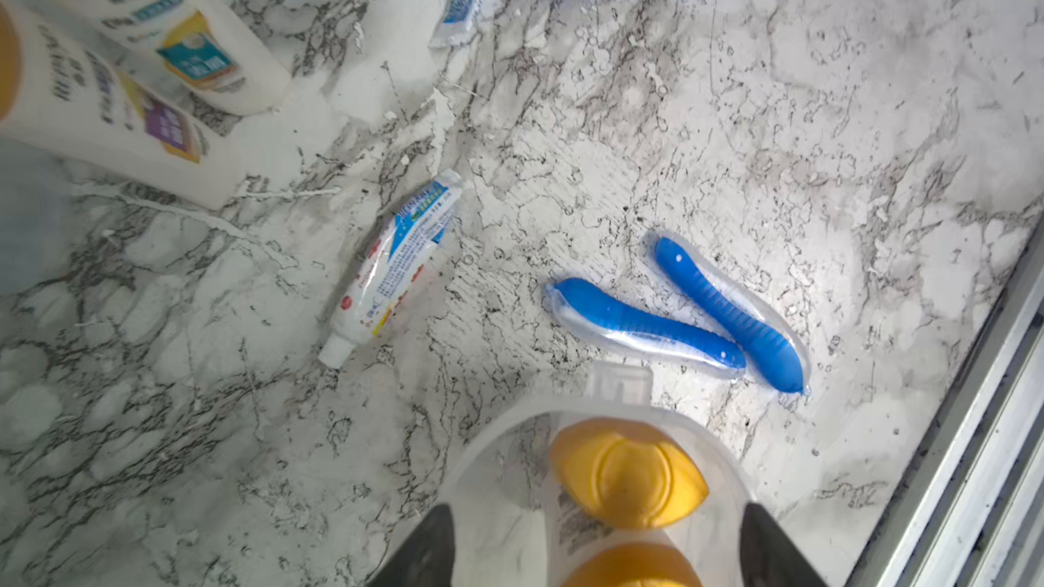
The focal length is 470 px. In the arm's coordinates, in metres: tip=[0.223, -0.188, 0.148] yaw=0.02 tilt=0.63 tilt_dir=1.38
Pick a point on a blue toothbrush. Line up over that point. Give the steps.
Blue toothbrush: pixel (773, 354)
Going straight down, the gripper lands at: (545, 413)
Gap right in the image ≈ 0.112 m
Gap up in the image ≈ 0.027 m
Image right, in the arm's axes = (cos(yaw), sin(yaw)) = (cos(0.02), sin(0.02)) = (1.000, 0.020)
Image up, in the arm's axes = (-sin(yaw), cos(yaw)) = (-0.020, 1.000)
Move = gap right · image right + gap up · image up = 0.112 · (1.000, 0.020) + 0.027 · (-0.020, 1.000) = (0.111, 0.029) m
Goal = tip + move = (0.223, -0.188) + (0.111, 0.029) = (0.334, -0.159) m
Distance to move = √(0.111² + 0.029²) = 0.115 m
Lined up already (within 0.02 m)? 0.115 ≥ 0.02, so no
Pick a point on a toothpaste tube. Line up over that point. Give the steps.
Toothpaste tube: pixel (412, 232)
Going straight down, the gripper lands at: (545, 413)
Gap right in the image ≈ -0.063 m
Gap up in the image ≈ 0.080 m
Image right, in the arm's axes = (cos(yaw), sin(yaw)) = (cos(0.02), sin(0.02)) = (1.000, 0.020)
Image up, in the arm's axes = (-sin(yaw), cos(yaw)) = (-0.020, 1.000)
Move = gap right · image right + gap up · image up = -0.063 · (1.000, 0.020) + 0.080 · (-0.020, 1.000) = (-0.065, 0.079) m
Goal = tip + move = (0.223, -0.188) + (-0.065, 0.079) = (0.158, -0.109) m
Distance to move = √((-0.065)² + 0.079²) = 0.102 m
Lined up already (within 0.02 m)? 0.102 ≥ 0.02, so no
